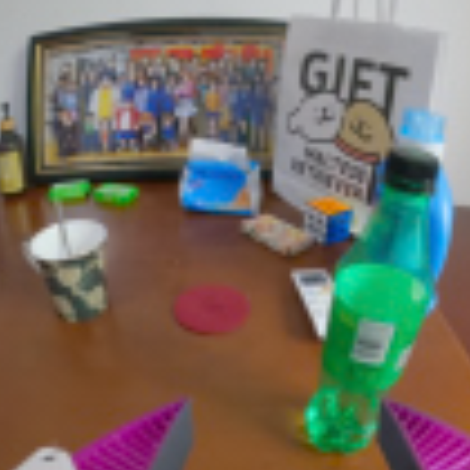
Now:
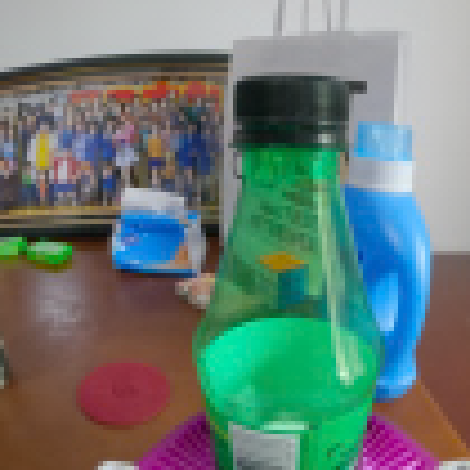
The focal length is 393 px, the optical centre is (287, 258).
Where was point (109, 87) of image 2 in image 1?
[169, 46]
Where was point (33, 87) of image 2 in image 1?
[93, 44]
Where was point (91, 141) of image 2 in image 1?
[153, 94]
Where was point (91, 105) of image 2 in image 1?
[152, 61]
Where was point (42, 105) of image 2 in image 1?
[103, 60]
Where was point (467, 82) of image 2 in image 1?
out of view
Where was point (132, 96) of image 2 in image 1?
[191, 55]
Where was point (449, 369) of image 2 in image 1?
[461, 305]
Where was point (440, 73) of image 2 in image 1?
[469, 47]
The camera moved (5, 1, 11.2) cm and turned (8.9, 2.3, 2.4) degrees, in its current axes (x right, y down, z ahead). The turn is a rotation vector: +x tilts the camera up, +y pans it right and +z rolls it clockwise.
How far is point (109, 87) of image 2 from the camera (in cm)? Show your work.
In image 1: (169, 46)
Lens distortion: too large to triangulate
Depth ≈ 65.3 cm
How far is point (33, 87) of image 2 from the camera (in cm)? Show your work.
In image 1: (93, 44)
Lens distortion: too large to triangulate
Depth ≈ 61.0 cm
